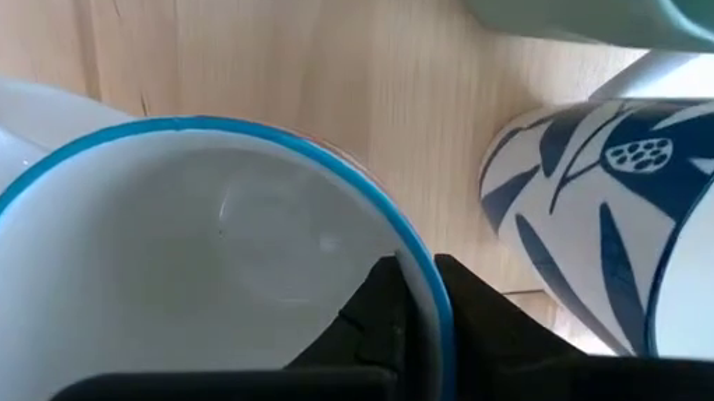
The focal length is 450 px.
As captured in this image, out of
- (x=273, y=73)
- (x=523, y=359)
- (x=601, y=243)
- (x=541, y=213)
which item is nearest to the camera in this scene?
(x=523, y=359)

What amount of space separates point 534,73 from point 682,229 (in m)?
0.126

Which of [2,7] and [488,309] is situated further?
[2,7]

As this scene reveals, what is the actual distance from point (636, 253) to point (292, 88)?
0.436 ft

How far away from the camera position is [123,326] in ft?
0.382

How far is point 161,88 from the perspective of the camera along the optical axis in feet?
0.682

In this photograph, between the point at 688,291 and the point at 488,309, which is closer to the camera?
the point at 488,309

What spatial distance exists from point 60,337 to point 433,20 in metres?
0.168

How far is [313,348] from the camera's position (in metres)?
0.064

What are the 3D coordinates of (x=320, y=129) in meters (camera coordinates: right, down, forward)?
(-0.015, -0.030, 0.190)

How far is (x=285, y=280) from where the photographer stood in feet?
0.481

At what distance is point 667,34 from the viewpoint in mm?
99

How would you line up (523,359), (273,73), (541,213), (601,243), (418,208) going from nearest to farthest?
1. (523,359)
2. (601,243)
3. (541,213)
4. (273,73)
5. (418,208)

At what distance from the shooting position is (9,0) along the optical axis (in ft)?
0.613

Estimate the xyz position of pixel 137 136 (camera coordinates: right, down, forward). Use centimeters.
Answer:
(-3.9, -1.1, 8.2)

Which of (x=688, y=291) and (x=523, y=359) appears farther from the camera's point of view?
(x=688, y=291)

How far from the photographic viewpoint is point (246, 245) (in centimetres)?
14.4

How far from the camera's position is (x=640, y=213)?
106 mm

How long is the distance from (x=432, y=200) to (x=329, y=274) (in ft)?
0.268

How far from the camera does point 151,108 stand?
209 mm

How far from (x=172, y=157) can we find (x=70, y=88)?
0.133 metres

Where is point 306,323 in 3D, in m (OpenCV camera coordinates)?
(-0.016, 0.038, 0.142)

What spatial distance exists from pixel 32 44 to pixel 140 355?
0.503 feet
